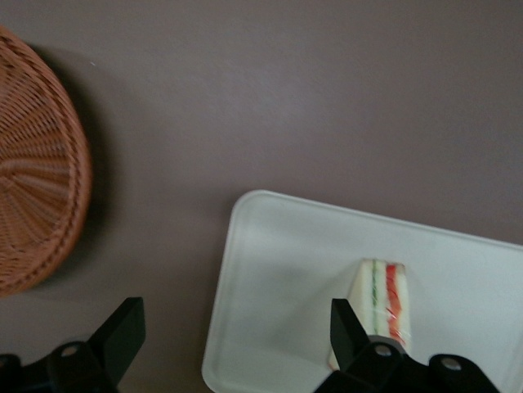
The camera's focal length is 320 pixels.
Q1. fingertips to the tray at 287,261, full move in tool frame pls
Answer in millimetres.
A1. In the end effector's own frame, reaching the tray at 287,261 takes a move of 41 millimetres right, 52 millimetres down and 200 millimetres forward.

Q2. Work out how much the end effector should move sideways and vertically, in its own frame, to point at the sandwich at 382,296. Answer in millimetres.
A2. The sideways and vertical offset from the gripper's axis to the sandwich at 382,296 is 141 millimetres right and 80 millimetres down.

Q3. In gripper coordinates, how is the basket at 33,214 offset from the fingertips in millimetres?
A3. Reaching the basket at 33,214 means the fingers travel 248 millimetres left, 5 millimetres up and 198 millimetres forward.

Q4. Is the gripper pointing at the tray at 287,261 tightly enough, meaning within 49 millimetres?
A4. no

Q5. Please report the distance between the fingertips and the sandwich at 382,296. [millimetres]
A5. The distance from the fingertips to the sandwich at 382,296 is 233 millimetres.

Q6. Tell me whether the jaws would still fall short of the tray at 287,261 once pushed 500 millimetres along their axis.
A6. no

